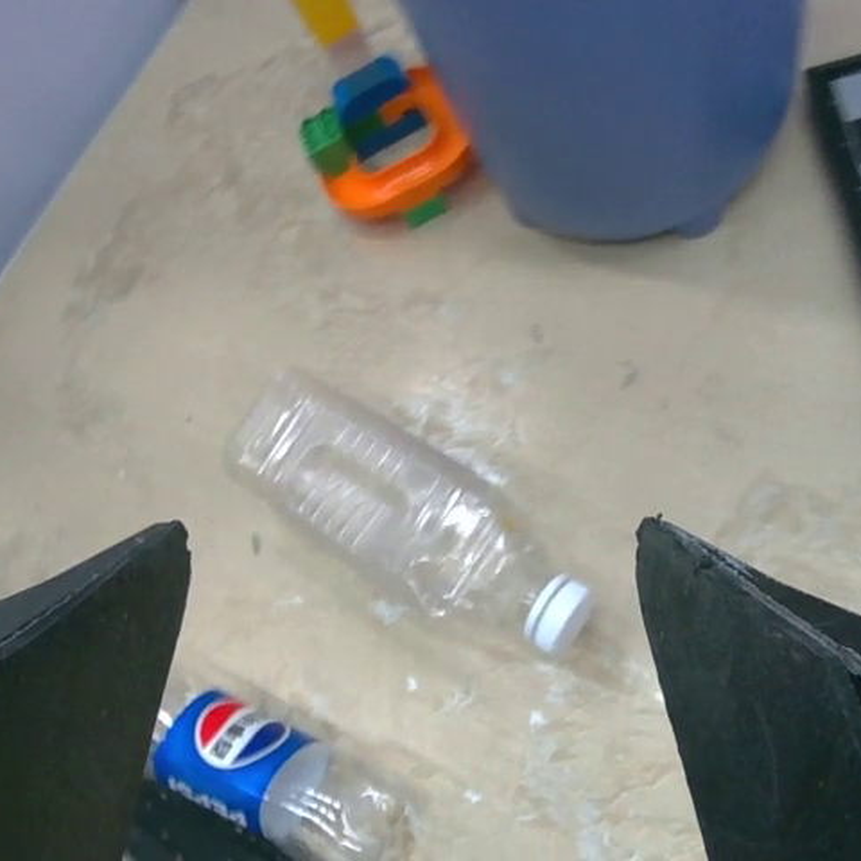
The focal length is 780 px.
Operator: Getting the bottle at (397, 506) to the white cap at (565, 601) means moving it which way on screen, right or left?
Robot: Right.
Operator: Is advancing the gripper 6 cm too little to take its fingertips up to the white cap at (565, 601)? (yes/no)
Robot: Yes.
